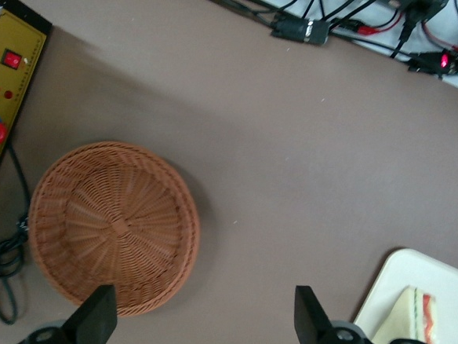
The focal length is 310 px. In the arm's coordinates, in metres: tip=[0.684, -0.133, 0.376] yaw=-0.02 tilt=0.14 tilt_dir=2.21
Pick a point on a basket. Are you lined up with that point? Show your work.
Basket: at (115, 225)
Going straight down, the gripper lands at: (240, 210)
Offset right in the picture ≈ -0.221 m
Offset up in the picture ≈ -0.023 m
Picture right, in the arm's axes = (cos(yaw), sin(yaw)) = (cos(-0.02), sin(-0.02)) = (1.000, -0.020)
Picture up, in the arm's axes = (-sin(yaw), cos(yaw)) = (0.020, 1.000)
Move = offset right × picture right + offset up × picture up = -0.221 × (1.000, -0.020) + (-0.023) × (0.020, 1.000) = (-0.221, -0.019) m
Target = tip + move = (0.684, -0.133) + (-0.221, -0.019) = (0.463, -0.152) m
Length of the move = √((-0.221)² + (-0.019)²) = 0.222 m
Lined up (within 0.02 m)? 0.222 ≥ 0.02, so no
